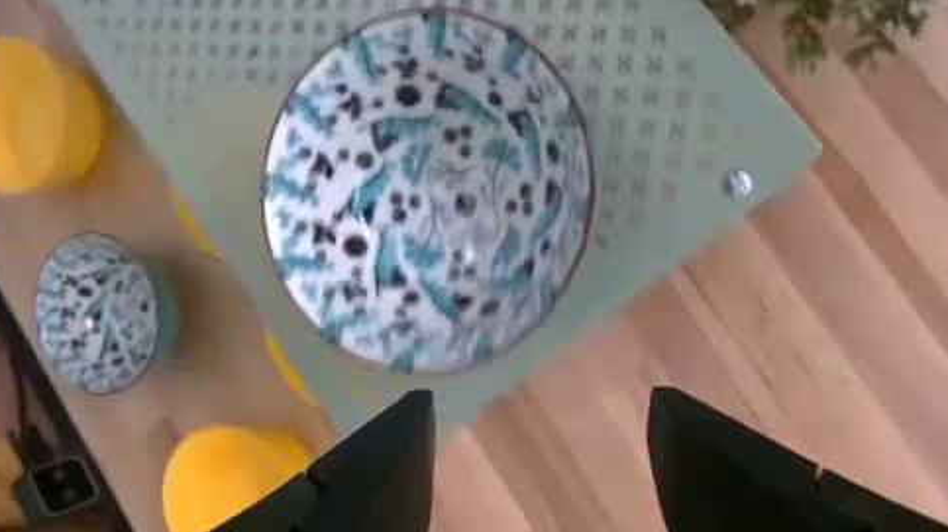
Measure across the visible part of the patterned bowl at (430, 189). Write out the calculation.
Physical size ≈ 12.1 cm
Opposite edges: (375, 360), (481, 19)
Apparent size = √((481 - 375)² + (360 - 19)²) = 357 px
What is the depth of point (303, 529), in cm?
6.2
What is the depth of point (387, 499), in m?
0.074
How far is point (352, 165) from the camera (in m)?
0.244
